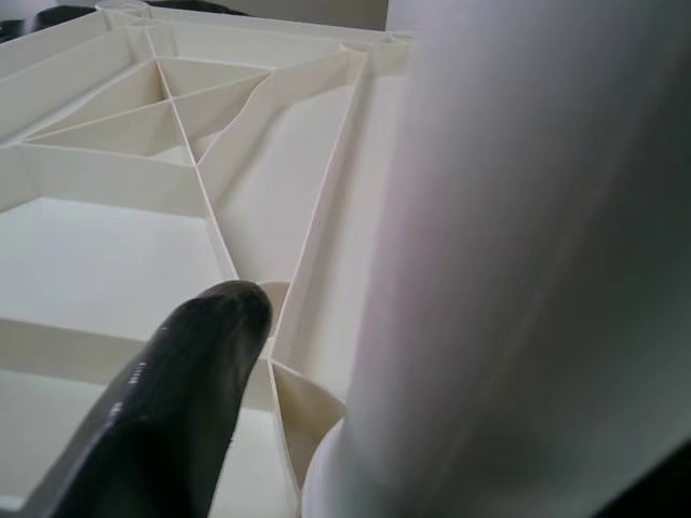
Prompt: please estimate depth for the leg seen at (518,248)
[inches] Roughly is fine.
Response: The leg seen at (518,248) sits about 2 in away.

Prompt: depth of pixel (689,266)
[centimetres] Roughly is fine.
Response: It's 5 cm away.

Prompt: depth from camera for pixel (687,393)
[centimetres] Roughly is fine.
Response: About 6 cm.

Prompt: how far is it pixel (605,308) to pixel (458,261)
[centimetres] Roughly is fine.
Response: Just about 2 cm.

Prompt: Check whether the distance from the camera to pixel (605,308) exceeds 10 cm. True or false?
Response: False

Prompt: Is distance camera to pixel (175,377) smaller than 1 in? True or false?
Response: False

